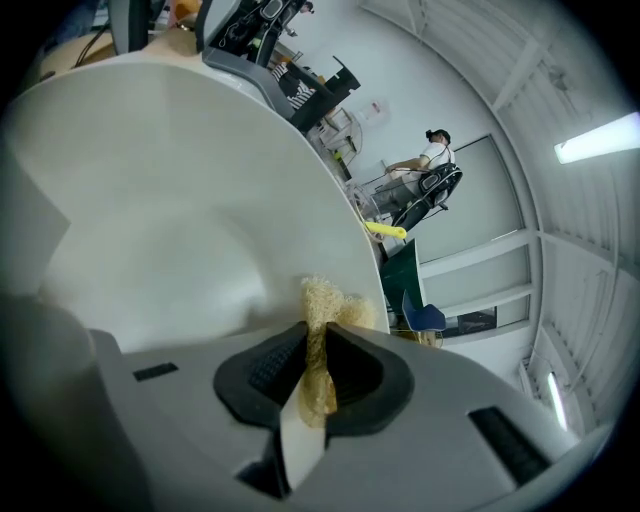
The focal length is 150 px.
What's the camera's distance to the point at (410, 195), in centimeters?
134.9 centimeters.
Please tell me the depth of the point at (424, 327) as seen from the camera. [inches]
58.2 inches.
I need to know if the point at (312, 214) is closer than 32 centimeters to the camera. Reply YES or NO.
YES.
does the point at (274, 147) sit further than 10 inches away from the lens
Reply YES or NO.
NO.
